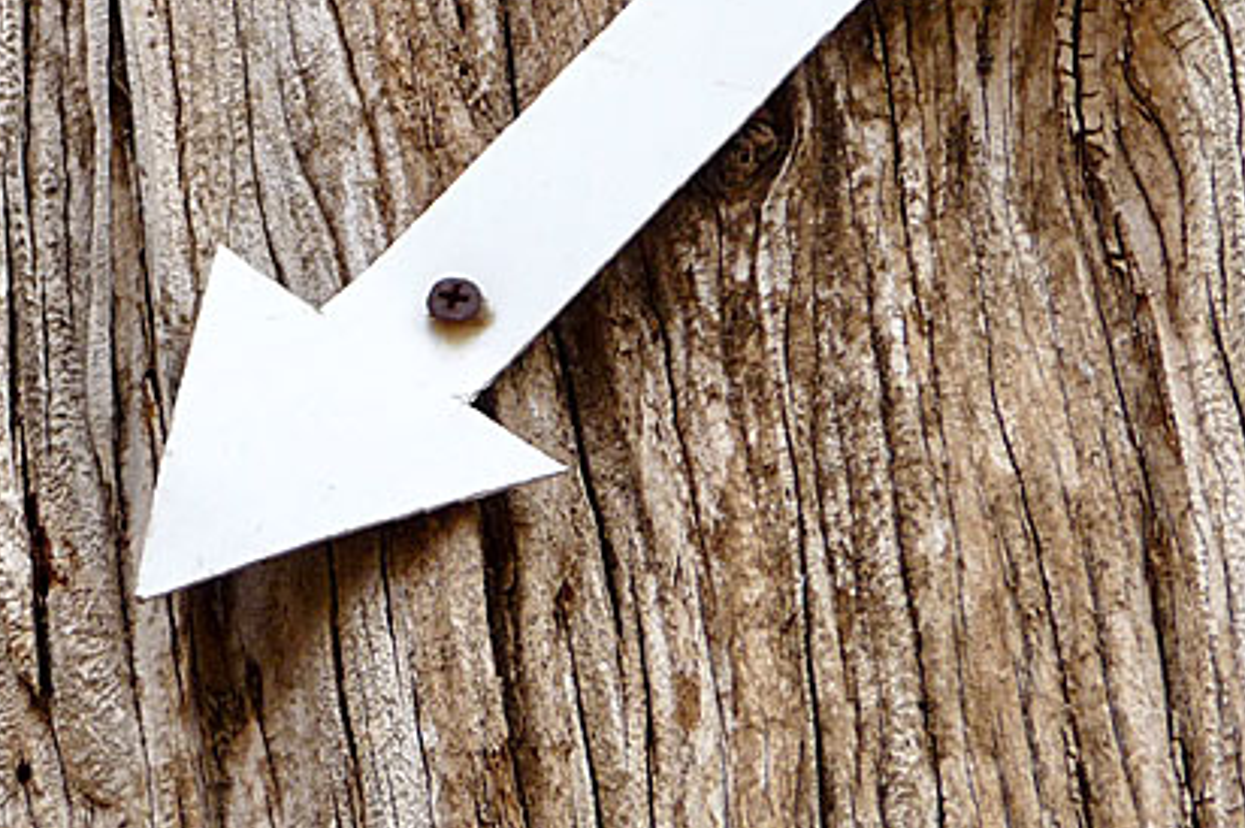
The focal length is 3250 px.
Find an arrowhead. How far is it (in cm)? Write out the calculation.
Pixel: (300, 439)
Endpoints: (164, 445), (557, 463)
Apparent span = √((557 - 164)² + (463 - 445)²) = 393 px
True span ≈ 6.2 cm
Depth = focal length · true span / apparent span = 3250 · 6.2 / 393 = 51.3 cm
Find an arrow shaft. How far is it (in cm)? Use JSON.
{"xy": [608, 140], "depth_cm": 51.9}
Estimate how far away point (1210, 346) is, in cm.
52.2
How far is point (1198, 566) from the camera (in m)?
0.51
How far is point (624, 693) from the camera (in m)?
0.52
